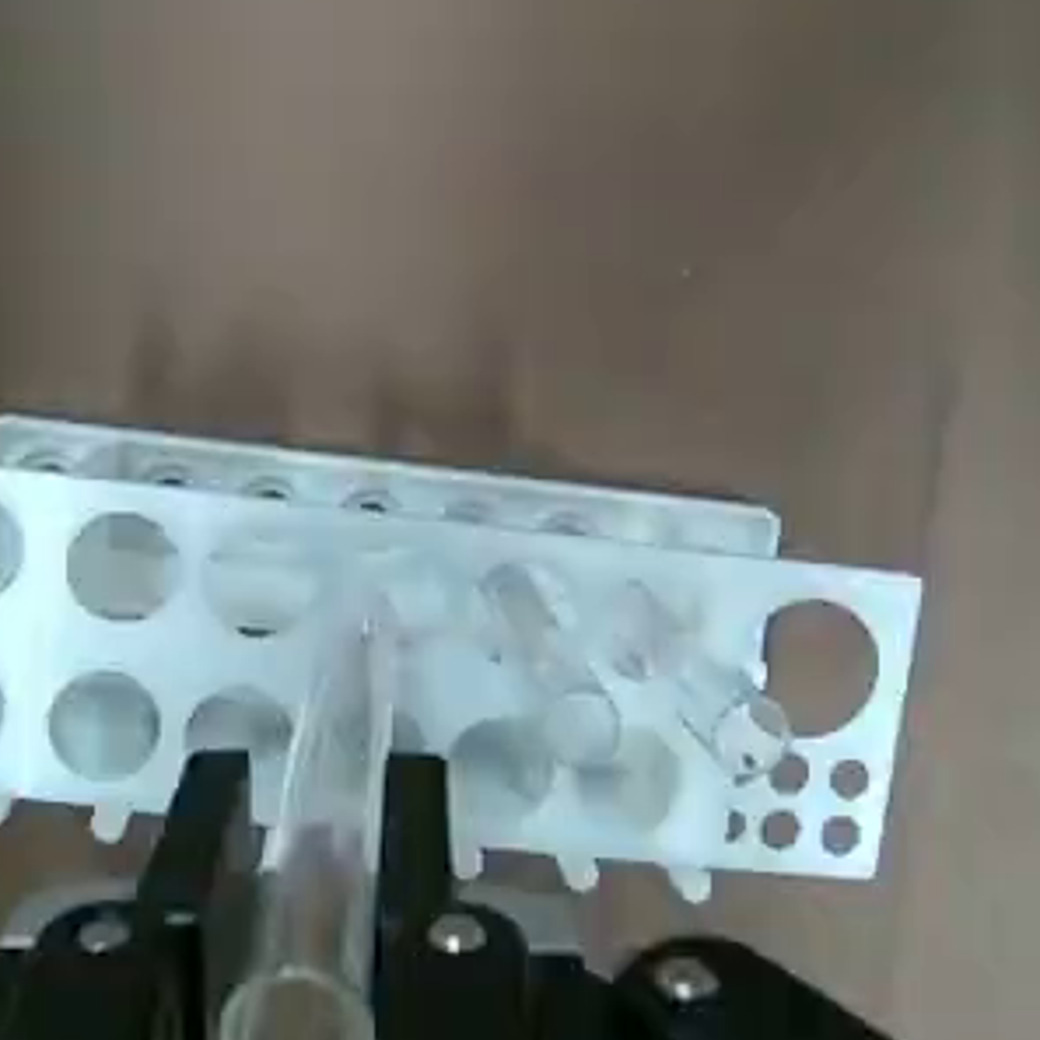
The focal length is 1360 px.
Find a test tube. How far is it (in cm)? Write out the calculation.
Location: (579, 726)
Edges: (517, 567), (596, 766)
Apparent size = √((596 − 517)² + (766 − 567)²) = 214 px
True size ≈ 4.7 cm
Depth = focal length × true size / apparent size = 1360 × 4.7 / 214 = 29.9 cm
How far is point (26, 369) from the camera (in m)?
0.37
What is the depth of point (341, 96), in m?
0.37
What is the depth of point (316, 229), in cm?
37.5
